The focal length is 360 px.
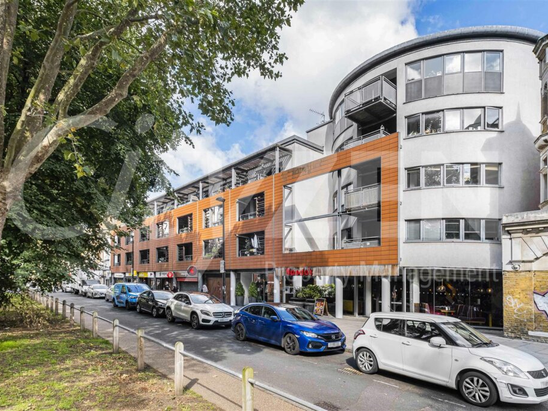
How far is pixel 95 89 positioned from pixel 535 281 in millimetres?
17109

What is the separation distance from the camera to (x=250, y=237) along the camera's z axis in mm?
27615

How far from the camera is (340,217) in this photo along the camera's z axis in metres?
19.8

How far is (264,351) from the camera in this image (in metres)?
11.1

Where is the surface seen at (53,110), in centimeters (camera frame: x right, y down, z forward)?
(-505, -217, 830)

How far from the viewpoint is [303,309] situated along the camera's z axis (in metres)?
12.3

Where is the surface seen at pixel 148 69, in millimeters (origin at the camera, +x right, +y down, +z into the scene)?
(-4148, -4512, 11959)

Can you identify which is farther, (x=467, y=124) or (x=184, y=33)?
(x=467, y=124)

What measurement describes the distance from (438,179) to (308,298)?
984 centimetres

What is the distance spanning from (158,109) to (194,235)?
2200cm

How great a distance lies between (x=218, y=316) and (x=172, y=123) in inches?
321

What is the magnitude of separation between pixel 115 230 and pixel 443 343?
1176 centimetres

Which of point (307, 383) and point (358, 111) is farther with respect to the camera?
point (358, 111)

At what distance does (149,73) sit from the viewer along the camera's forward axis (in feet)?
39.8

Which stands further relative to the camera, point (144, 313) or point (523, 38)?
point (144, 313)

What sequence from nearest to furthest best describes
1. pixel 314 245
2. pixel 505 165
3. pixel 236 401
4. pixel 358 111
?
pixel 236 401, pixel 505 165, pixel 358 111, pixel 314 245

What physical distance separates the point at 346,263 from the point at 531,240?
26.9 ft

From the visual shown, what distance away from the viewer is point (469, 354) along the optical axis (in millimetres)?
6830

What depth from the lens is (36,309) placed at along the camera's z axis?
627 inches

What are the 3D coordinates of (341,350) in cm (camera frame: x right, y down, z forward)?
(203, 436, 1069)

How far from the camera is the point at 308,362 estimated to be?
9682 mm

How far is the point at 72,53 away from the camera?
11356mm

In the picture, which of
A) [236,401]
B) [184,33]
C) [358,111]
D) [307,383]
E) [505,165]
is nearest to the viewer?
[236,401]
